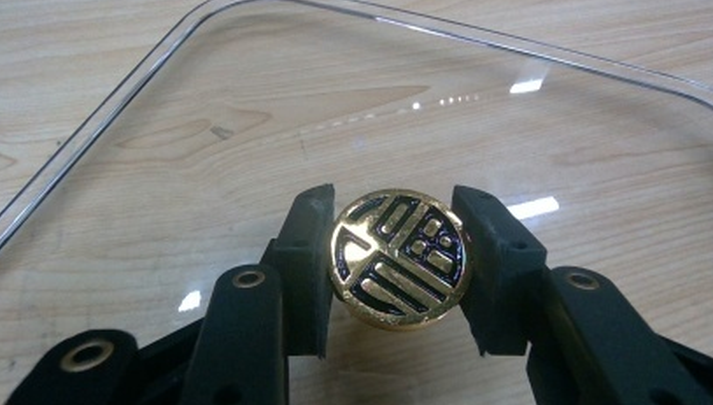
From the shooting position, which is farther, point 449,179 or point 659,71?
point 659,71

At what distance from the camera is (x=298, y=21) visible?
0.660ft

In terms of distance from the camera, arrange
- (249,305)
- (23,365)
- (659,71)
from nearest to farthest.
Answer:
(249,305)
(23,365)
(659,71)

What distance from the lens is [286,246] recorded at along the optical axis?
0.076 meters

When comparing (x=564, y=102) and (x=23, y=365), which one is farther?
(x=564, y=102)

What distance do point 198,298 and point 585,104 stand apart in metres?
0.181

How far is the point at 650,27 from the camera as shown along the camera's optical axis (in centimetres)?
20.8

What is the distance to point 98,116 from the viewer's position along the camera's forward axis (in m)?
0.163

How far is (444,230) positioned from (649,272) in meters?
0.095

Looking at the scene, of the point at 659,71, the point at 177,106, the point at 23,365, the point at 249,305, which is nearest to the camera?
the point at 249,305

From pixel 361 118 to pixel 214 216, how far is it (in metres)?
0.073

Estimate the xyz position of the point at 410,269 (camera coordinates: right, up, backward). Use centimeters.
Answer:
(1.1, -1.4, -8.0)

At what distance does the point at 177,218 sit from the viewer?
136mm

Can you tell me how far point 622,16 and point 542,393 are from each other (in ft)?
0.765

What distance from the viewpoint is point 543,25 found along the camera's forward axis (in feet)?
0.677

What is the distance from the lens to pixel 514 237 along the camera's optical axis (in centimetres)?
7.7

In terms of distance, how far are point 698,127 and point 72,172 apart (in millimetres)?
264

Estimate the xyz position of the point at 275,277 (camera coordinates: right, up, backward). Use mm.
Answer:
(-15, -14, -71)

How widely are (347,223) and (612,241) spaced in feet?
0.351

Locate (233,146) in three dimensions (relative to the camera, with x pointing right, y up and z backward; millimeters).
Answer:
(-50, 23, -155)

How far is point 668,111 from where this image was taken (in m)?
0.173

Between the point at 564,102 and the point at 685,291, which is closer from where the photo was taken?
the point at 685,291

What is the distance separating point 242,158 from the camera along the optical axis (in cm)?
15.2
